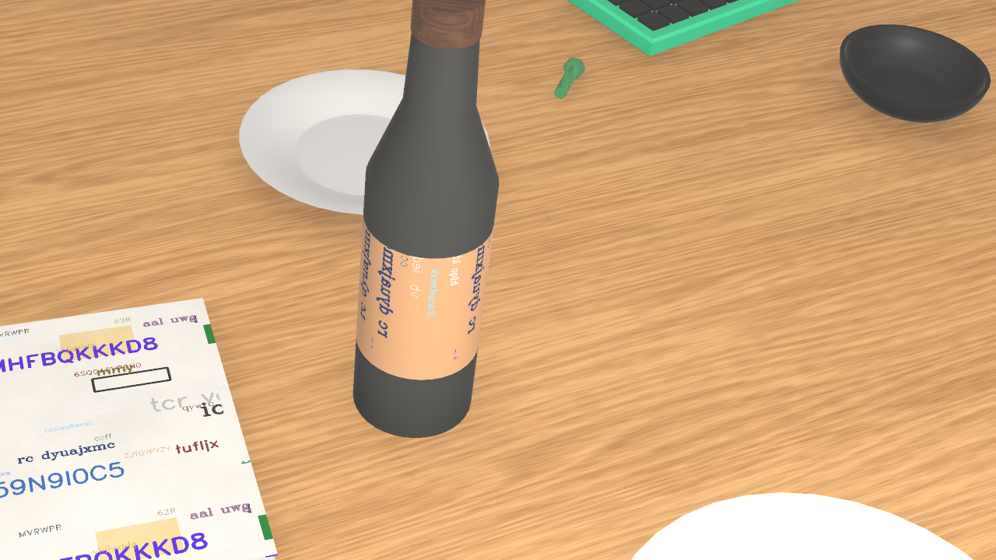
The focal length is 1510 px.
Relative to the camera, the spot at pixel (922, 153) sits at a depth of 98.4 cm.
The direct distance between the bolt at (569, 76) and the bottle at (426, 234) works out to 35.8 cm.
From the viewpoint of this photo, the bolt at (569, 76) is 99.2 cm away.
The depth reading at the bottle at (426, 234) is 66.1 cm.
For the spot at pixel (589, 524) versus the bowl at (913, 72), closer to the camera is the spot at pixel (589, 524).
